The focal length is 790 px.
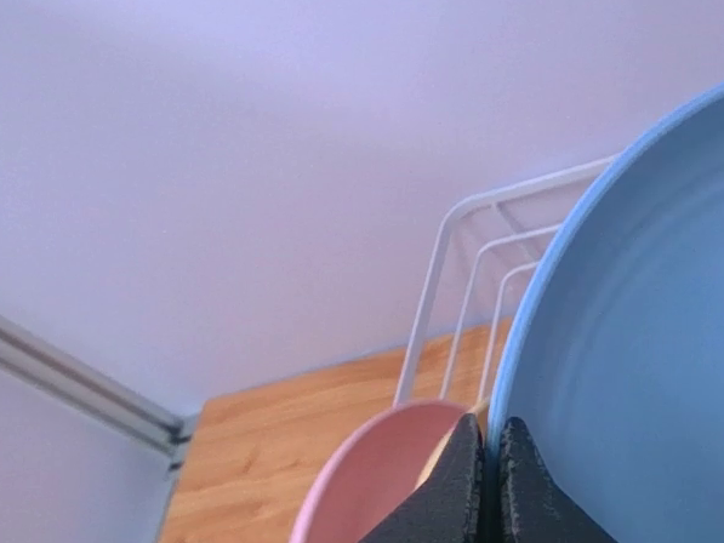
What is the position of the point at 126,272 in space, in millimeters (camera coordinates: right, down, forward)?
(-183, 2, 669)

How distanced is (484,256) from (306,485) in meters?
0.243

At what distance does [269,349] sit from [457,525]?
640 millimetres

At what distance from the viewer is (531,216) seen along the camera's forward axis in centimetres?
53.2

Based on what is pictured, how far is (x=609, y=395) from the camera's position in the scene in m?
0.157

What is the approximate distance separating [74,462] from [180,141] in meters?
0.391

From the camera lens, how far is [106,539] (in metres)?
0.786

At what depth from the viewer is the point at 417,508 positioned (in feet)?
0.312

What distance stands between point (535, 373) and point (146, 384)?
2.334 ft

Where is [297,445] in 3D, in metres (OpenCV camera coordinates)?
(-0.053, 0.151, 0.688)

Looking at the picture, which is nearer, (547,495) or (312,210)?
(547,495)

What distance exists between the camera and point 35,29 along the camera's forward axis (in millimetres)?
502

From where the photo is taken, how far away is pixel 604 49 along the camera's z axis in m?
0.424

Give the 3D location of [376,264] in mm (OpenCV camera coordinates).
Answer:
(13, -4, 604)

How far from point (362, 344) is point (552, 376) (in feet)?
1.770

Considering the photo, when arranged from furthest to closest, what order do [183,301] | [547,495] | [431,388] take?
[183,301]
[431,388]
[547,495]

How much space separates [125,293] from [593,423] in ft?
1.936

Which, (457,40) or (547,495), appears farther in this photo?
(457,40)

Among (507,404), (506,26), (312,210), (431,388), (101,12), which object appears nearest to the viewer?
(507,404)

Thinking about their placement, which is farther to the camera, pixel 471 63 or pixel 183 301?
pixel 183 301

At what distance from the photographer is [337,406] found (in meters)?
0.683

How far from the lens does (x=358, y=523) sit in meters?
0.352

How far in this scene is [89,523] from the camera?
0.780 m
